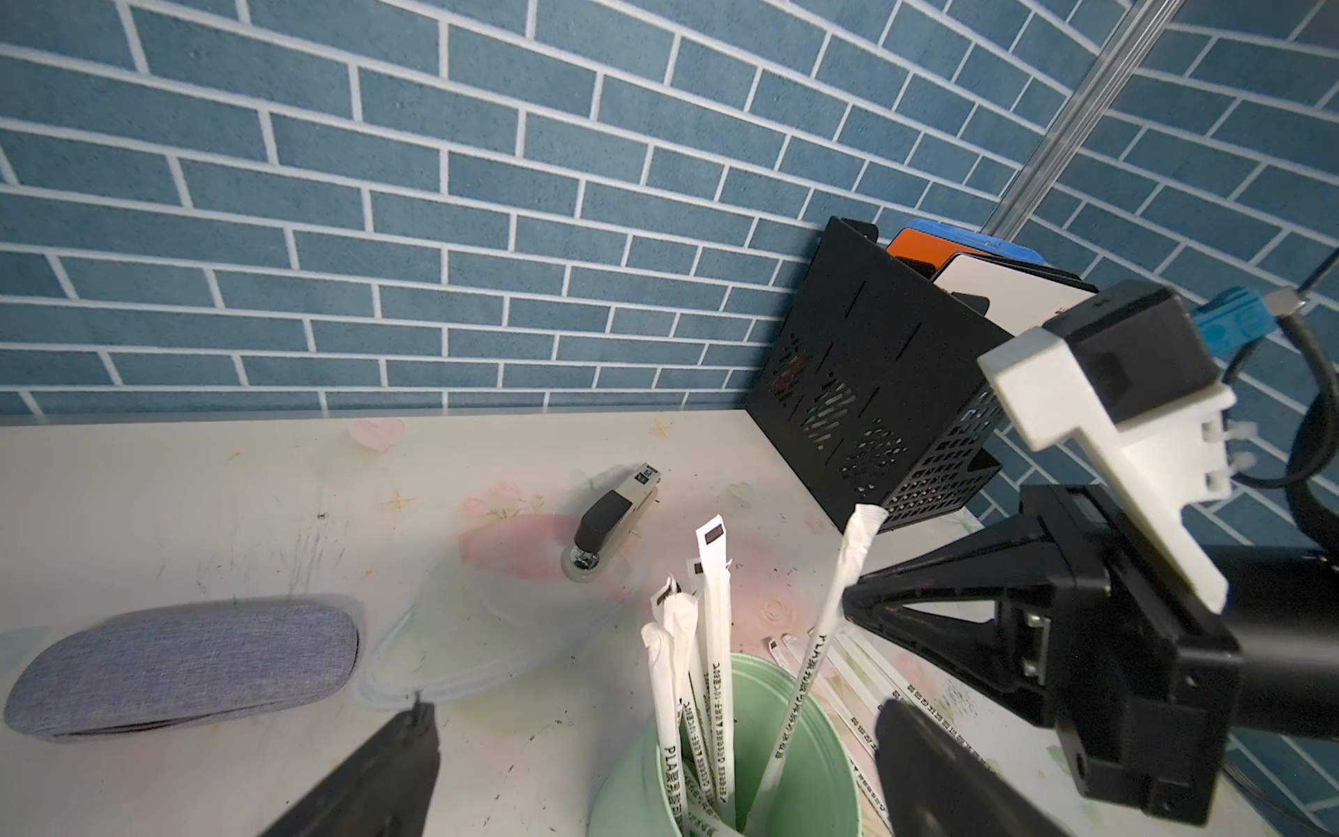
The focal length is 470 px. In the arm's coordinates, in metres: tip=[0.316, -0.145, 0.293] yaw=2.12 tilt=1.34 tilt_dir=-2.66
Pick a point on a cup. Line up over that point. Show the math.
Cup: pixel (804, 760)
Going straight down, the gripper lands: below the image
Offset right in the image: about 0.119 m
Offset up in the image: about 0.043 m
Image right, in the arm's axes = (cos(yaw), sin(yaw)) = (cos(2.12), sin(2.12)) = (-0.522, 0.853)
Image up, in the arm's axes = (-sin(yaw), cos(yaw)) = (-0.853, -0.522)
Move = offset right * image right + offset up * image up = 0.119 * (-0.522, 0.853) + 0.043 * (-0.853, -0.522) = (-0.099, 0.079) m
Goal = tip + move = (0.316, -0.145) + (-0.099, 0.079) = (0.217, -0.066) m
Distance to move = sqrt((-0.099)^2 + 0.079^2) = 0.127 m
Lined up to begin with (within 0.02 m)? 0.127 >= 0.02, so no
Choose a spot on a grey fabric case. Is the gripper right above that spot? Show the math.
Grey fabric case: pixel (181, 664)
Going straight down, the gripper lands: below the image
Offset right in the image: about -0.226 m
Offset up in the image: about 0.100 m
Image right, in the arm's axes = (cos(yaw), sin(yaw)) = (cos(2.12), sin(2.12)) = (-0.522, 0.853)
Image up, in the arm's axes = (-sin(yaw), cos(yaw)) = (-0.853, -0.522)
Move = offset right * image right + offset up * image up = -0.226 * (-0.522, 0.853) + 0.100 * (-0.853, -0.522) = (0.033, -0.245) m
Goal = tip + move = (0.316, -0.145) + (0.033, -0.245) = (0.349, -0.390) m
Distance to move = sqrt(0.033^2 + (-0.245)^2) = 0.247 m
Lined up (within 0.02 m)? 0.247 >= 0.02, so no
